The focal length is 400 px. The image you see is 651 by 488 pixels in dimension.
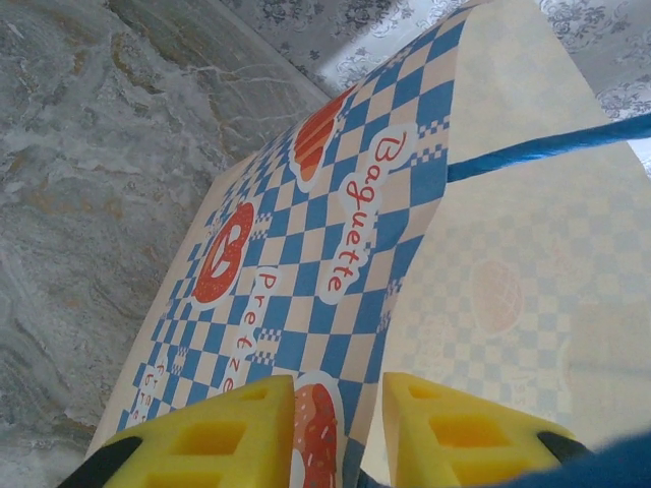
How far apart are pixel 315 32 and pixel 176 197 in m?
0.224

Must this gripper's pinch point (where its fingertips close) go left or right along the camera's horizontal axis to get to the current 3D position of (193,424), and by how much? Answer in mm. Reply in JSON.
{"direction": "left", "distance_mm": 25}

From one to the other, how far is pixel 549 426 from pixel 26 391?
12.06 inches

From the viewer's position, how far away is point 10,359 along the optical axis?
0.251 metres

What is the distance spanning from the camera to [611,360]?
0.219 meters

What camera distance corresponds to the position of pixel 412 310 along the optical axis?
0.335 metres

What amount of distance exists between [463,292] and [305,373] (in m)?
0.224

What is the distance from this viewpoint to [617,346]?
218 millimetres

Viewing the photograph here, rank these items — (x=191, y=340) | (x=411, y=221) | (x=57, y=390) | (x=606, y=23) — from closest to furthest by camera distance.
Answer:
(x=411, y=221) → (x=191, y=340) → (x=57, y=390) → (x=606, y=23)

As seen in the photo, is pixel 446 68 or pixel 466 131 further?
pixel 466 131

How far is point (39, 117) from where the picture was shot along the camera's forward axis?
0.279 meters

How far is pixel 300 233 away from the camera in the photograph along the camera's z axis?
0.443ft

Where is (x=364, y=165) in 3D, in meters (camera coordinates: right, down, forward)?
(0.010, -0.024, 0.120)

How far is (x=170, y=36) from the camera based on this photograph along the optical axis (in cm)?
34.9

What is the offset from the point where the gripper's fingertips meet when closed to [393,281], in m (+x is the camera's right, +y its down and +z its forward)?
(0.013, -0.026, 0.002)

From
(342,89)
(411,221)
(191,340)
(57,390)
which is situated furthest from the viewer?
(342,89)

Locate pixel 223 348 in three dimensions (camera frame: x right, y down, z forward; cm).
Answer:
(-4.0, 3.9, 14.9)

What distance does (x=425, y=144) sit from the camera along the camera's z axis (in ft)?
0.338

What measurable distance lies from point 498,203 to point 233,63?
11.03 inches

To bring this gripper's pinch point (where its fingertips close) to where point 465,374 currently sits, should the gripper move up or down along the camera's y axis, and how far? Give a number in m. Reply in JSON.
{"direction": "down", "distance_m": 0.058}

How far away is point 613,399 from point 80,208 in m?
0.360

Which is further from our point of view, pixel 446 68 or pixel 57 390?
pixel 57 390

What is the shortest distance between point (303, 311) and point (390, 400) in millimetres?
45

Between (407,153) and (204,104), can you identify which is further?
(204,104)

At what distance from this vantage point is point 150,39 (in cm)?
33.7

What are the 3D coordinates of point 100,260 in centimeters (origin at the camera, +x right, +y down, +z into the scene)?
(-16.9, 1.2, 29.1)

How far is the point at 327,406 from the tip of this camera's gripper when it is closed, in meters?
0.006
